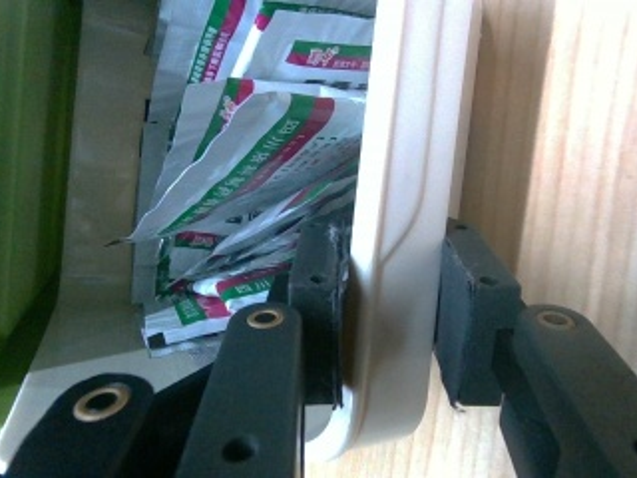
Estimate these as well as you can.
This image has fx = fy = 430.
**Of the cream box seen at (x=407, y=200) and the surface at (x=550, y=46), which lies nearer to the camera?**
The cream box seen at (x=407, y=200).

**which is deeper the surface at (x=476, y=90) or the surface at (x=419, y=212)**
The surface at (x=476, y=90) is deeper.

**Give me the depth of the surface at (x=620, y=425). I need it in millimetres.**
Looks like 48 mm.

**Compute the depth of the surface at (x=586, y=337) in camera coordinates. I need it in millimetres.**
Roughly 63 mm from the viewpoint.

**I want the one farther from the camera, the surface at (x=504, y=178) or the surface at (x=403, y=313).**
The surface at (x=504, y=178), it's more distant.

